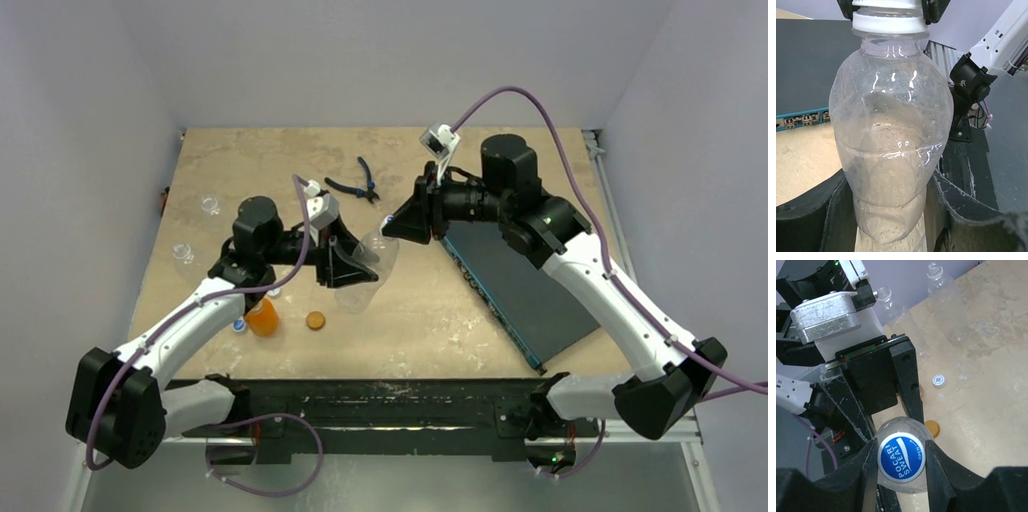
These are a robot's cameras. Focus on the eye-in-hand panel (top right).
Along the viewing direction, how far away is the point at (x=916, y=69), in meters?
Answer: 0.087m.
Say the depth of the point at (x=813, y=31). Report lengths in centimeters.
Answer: 53.9cm.
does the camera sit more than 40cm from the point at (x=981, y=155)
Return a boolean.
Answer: True
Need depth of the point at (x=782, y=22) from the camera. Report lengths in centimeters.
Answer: 52.5cm.
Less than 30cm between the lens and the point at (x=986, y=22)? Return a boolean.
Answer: False
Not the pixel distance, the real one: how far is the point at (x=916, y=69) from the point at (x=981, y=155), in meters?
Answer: 0.467m.
